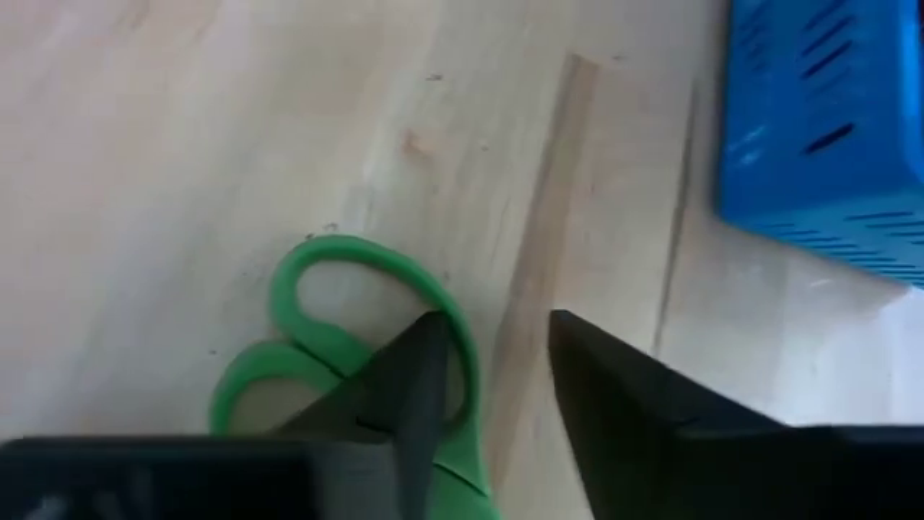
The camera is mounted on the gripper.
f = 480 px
Q1. Fingertips: closer than 3.1 inches to the green scissors at (335, 347)?
A1. Yes

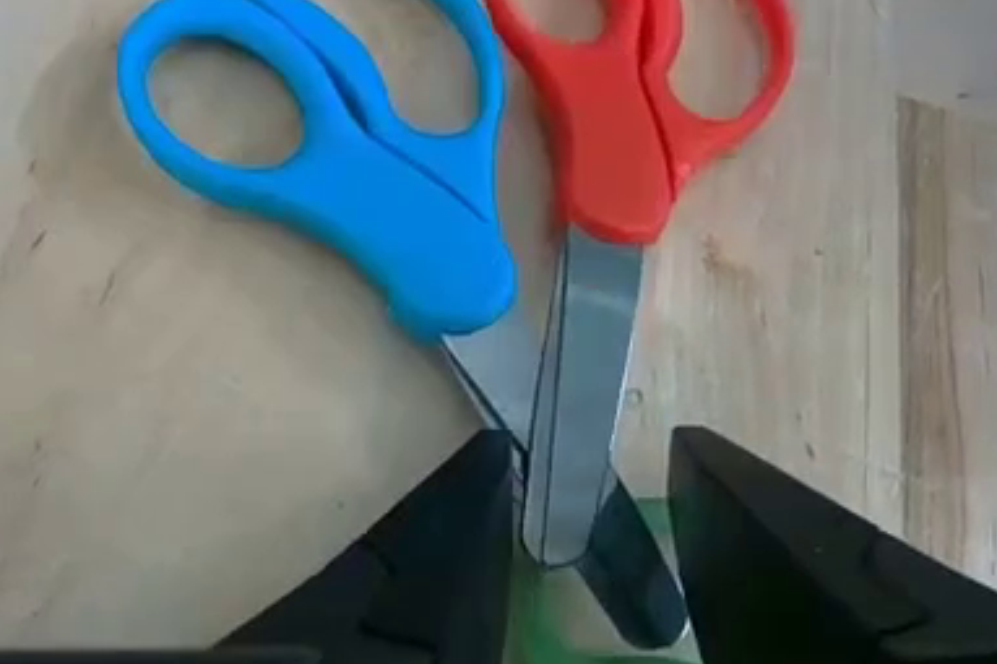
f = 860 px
Q2. Fingertips: closer than 5 inches to the red-handled scissors at (628, 79)?
A2. Yes

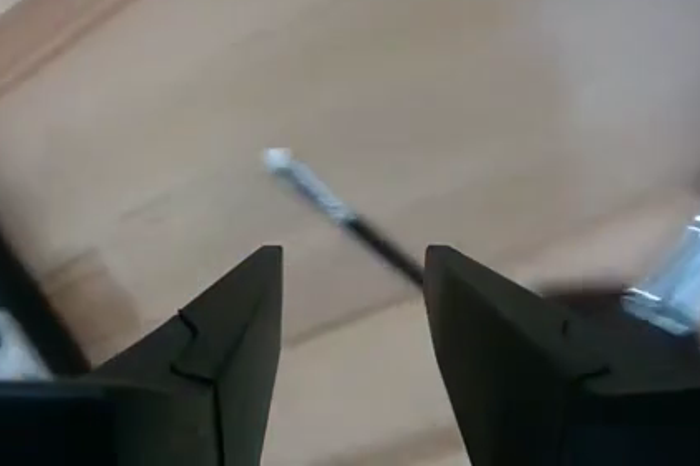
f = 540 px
Q3. Fingertips: closer than 2.1 inches to the brush handle at (345, 214)?
A3. No

